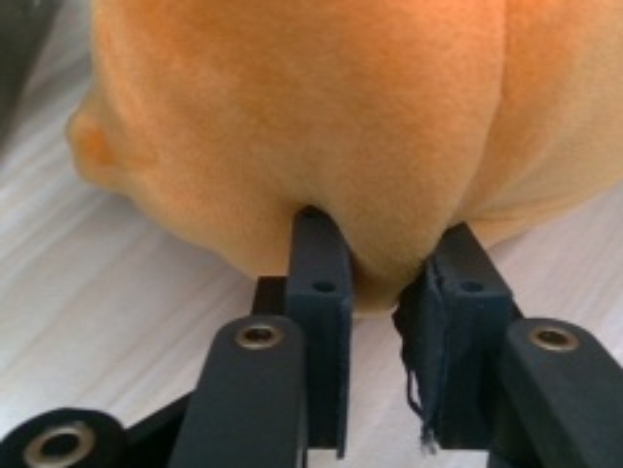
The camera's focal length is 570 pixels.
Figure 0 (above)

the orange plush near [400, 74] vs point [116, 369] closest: the orange plush near [400, 74]
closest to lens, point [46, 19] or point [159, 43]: point [159, 43]
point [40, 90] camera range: 19 cm
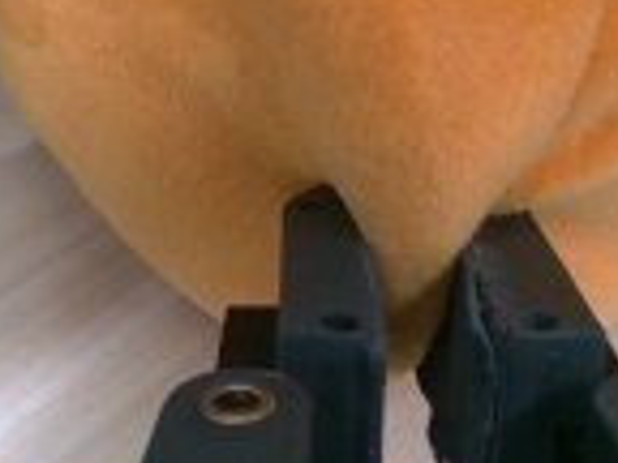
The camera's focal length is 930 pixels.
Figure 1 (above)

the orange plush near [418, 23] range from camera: 9 cm
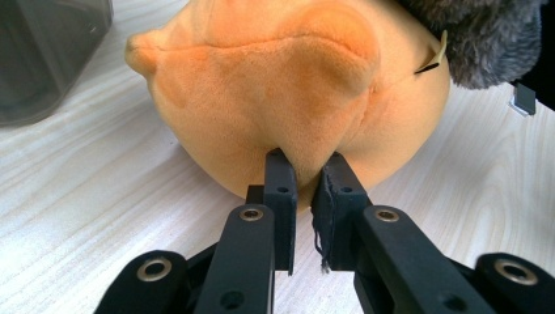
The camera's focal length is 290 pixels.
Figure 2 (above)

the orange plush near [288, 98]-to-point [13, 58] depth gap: 4 cm
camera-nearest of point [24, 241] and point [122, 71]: point [24, 241]
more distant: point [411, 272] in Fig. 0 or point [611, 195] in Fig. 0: point [611, 195] in Fig. 0
